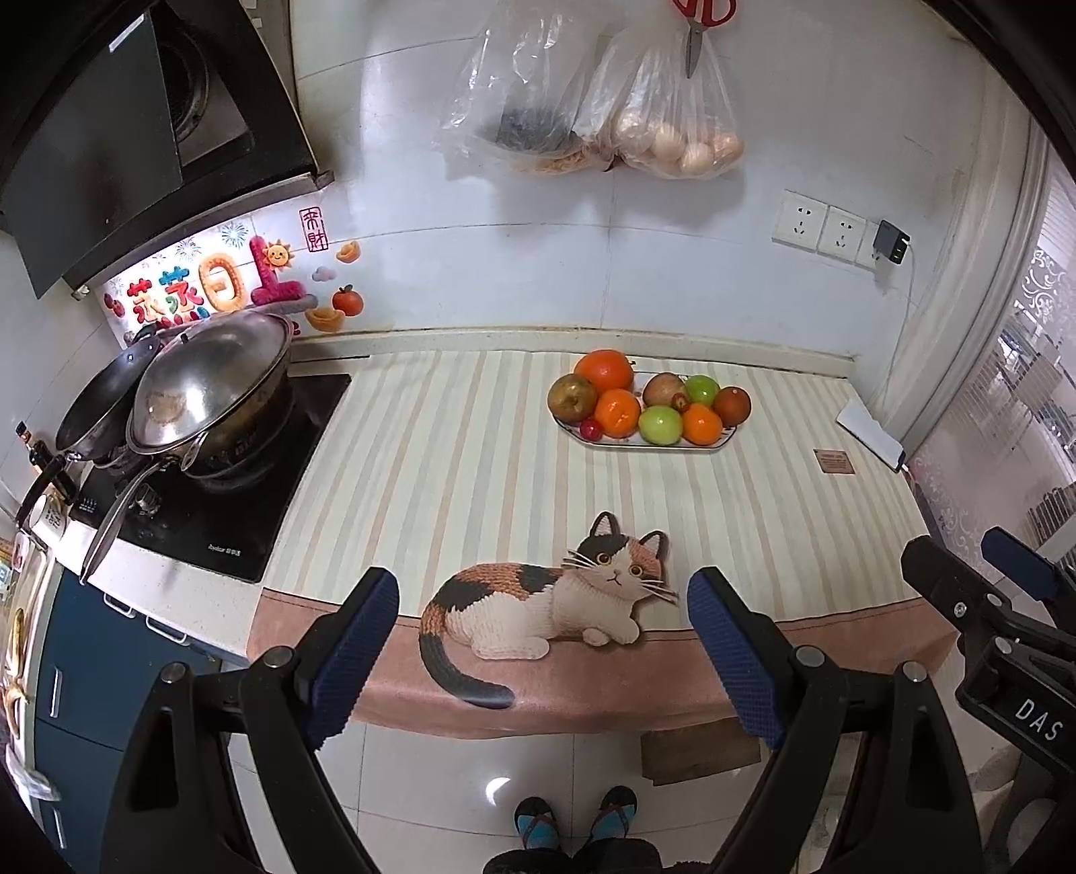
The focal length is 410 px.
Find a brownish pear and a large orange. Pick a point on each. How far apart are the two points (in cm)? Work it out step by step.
Brownish pear: at (572, 397), depth ~ 52.3 cm
Large orange: at (603, 370), depth ~ 55.2 cm
Offset across the image ~ 6.2 cm
Depth offset = 55.2 - 52.3 = 2.9 cm
Total distance = sqrt(offset across the image**2 + depth offset**2) = sqrt(6.2**2 + 2.9**2) = 6.8 cm
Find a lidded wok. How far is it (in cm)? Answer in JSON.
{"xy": [208, 397], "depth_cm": 39.4}
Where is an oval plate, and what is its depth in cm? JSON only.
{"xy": [679, 447], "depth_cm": 53.3}
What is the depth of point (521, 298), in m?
0.638
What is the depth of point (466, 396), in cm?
62.8
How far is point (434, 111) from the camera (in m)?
0.392
